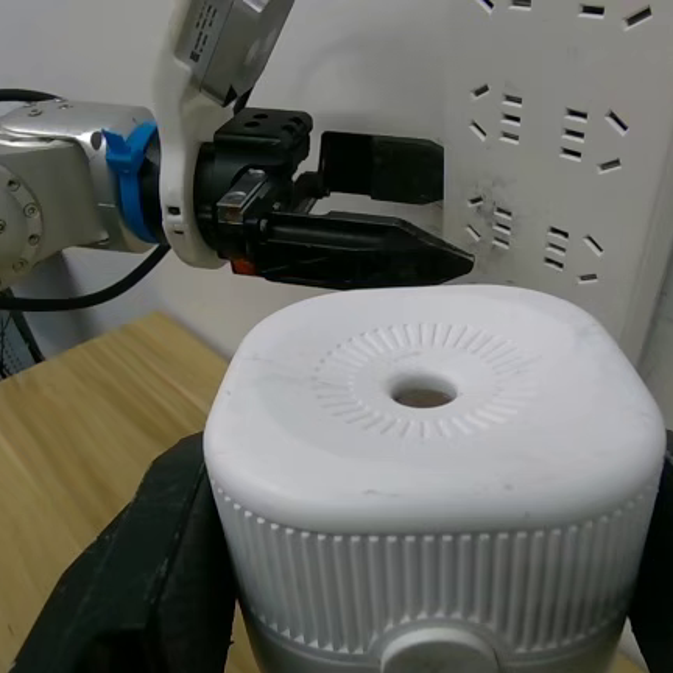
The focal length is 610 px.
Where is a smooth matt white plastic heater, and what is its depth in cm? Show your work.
Location: (435, 458)
Edges: (220, 512), (650, 512)
Apparent size = 650 - 220 = 430 px
Physical size ≈ 4.8 cm
Distance from the camera = focal length · physical size / apparent size = 610 · 4.8 / 430 = 6.8 cm
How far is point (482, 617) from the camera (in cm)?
6.5
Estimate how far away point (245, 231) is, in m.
0.22
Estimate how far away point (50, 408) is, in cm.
52.5
